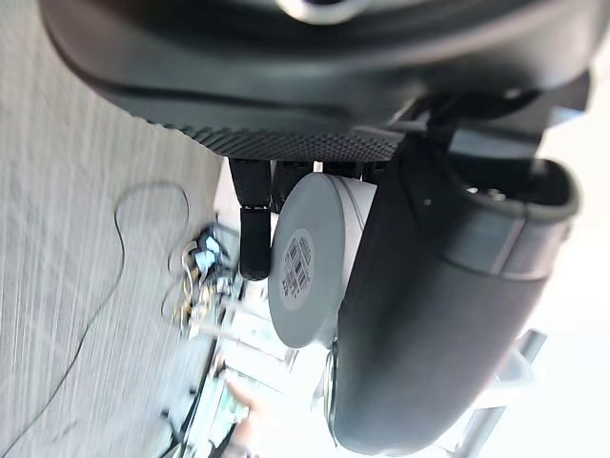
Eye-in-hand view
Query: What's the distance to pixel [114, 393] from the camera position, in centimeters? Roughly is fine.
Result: 118 centimeters.
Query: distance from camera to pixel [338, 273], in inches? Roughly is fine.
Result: 3 inches.
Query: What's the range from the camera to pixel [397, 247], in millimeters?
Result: 52 millimeters.
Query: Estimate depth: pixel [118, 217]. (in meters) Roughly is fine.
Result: 0.89 meters.
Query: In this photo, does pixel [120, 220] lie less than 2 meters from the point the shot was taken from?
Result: Yep.
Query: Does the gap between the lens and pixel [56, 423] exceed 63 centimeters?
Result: Yep.
